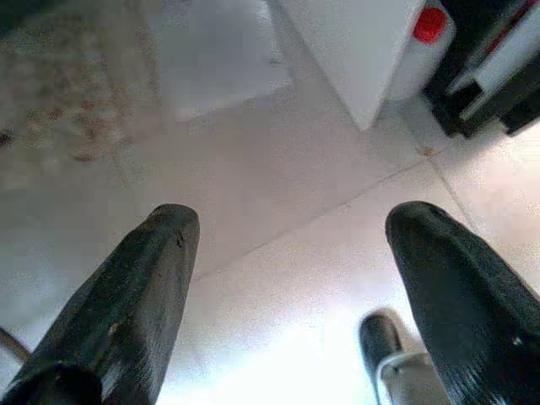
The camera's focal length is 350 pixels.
I'm checking: the pale tiled floor seen at (278, 245) further than 40 cm from the camera?
[1] Yes
[2] No
[1]
Find the depth of the spot at pixel (152, 226).
[1] 3 cm
[2] 12 cm
[3] 8 cm
[4] 5 cm
[3]
The spot at pixel (233, 382) is how far from the camera?
[1] 92 cm
[2] 62 cm
[2]
